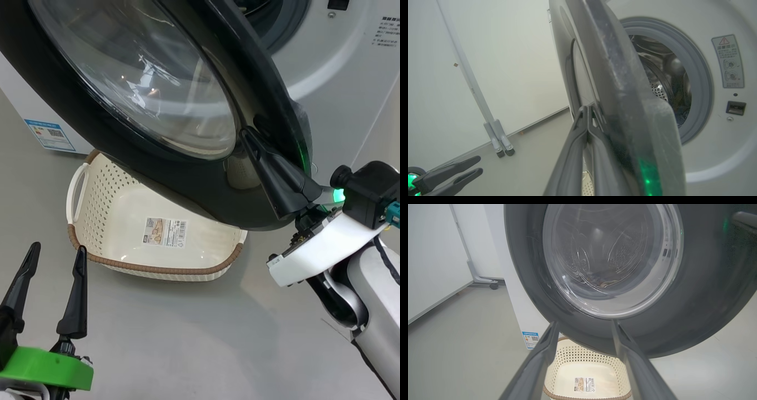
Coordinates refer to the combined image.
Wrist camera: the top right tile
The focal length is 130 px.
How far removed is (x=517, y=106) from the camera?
1.144m

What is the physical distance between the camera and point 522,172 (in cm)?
82.2

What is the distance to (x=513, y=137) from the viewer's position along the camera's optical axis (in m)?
1.258

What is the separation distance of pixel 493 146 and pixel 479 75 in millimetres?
555

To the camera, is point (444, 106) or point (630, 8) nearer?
point (630, 8)

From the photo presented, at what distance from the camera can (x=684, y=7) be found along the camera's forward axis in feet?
0.680

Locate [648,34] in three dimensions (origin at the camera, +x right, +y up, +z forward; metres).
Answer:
(0.129, 0.147, 0.263)

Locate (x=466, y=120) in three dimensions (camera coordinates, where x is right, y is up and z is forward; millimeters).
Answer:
(-865, -95, 962)

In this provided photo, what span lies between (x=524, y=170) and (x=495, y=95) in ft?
2.030

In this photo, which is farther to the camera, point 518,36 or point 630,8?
point 518,36

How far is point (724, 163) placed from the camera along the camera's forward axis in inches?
9.46

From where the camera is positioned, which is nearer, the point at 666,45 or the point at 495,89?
the point at 666,45

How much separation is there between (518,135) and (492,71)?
24.48 inches

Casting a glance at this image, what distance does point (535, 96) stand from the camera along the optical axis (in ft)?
3.972

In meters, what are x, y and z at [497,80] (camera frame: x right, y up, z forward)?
(-0.669, 0.217, 1.029)

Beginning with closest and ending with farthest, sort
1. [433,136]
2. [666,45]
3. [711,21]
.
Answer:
[711,21] → [666,45] → [433,136]

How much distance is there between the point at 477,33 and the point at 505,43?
0.180m

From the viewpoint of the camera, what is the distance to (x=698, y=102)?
0.246 metres

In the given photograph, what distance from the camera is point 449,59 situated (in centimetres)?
84.8

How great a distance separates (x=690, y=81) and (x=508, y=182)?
0.964 meters

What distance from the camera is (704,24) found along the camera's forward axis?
7.80 inches

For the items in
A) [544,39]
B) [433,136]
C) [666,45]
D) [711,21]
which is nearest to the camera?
[711,21]
